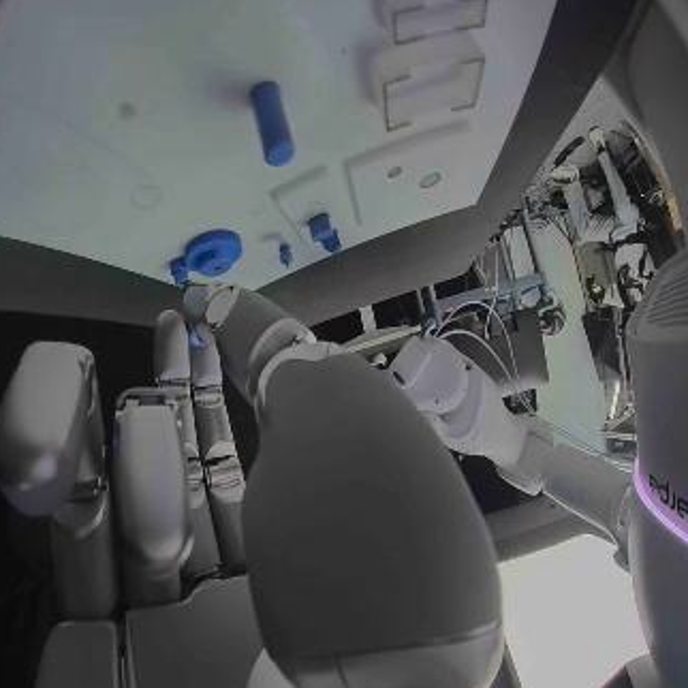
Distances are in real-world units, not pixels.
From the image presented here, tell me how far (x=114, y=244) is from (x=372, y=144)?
8.88 inches

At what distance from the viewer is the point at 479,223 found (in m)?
0.456

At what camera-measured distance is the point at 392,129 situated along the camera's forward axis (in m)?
0.184

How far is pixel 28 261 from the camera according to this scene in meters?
0.139

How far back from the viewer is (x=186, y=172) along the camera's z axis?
0.547ft

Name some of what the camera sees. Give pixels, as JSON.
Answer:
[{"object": "board", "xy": [133, 84]}]

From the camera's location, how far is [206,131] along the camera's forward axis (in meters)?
0.144

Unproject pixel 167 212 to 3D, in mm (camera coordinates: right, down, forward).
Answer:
(-134, -90, 194)

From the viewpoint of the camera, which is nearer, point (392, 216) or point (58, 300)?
point (58, 300)

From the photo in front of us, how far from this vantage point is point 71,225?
143 millimetres

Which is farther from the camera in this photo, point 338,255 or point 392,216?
point 338,255

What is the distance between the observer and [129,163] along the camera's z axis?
0.433 ft

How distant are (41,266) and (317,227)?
0.260m

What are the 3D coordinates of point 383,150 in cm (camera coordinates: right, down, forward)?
(3.8, -13.0, 23.0)

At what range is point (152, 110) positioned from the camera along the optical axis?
11.0cm

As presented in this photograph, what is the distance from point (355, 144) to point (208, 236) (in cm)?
14.6

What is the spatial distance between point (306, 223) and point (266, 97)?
0.541 feet

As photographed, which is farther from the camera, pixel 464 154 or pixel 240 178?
pixel 464 154
